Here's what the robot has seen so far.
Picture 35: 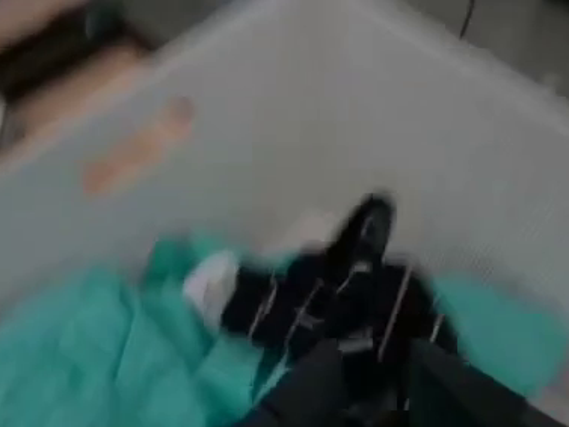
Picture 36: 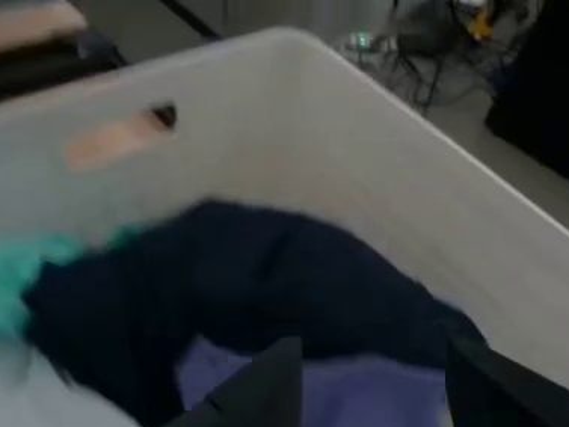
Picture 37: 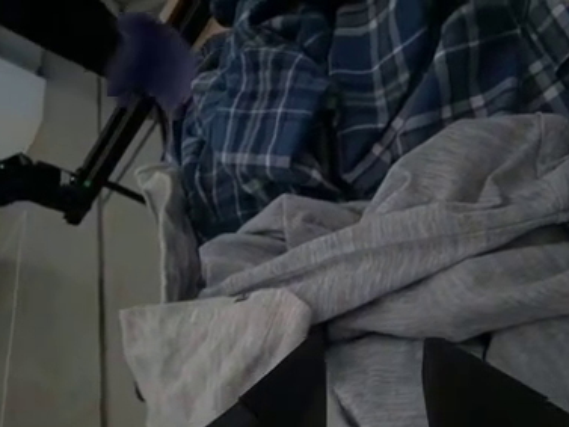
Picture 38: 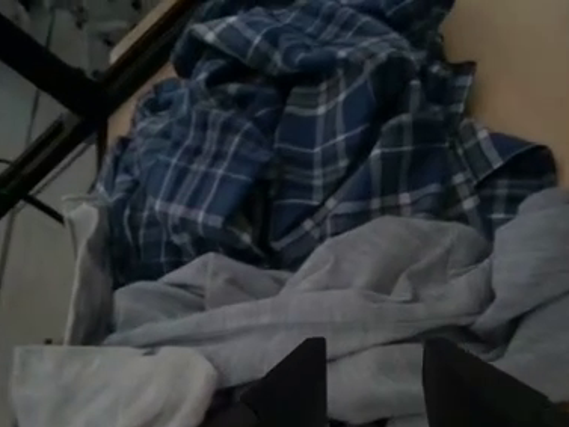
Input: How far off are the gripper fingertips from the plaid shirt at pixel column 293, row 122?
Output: 22.7 centimeters.
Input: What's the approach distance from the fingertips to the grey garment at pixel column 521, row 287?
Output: 8.1 centimeters.
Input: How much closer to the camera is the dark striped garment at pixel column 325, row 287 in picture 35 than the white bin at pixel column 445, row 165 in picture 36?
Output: 8.4 centimeters.
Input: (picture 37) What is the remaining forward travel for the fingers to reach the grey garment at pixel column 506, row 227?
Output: 8.1 centimeters.
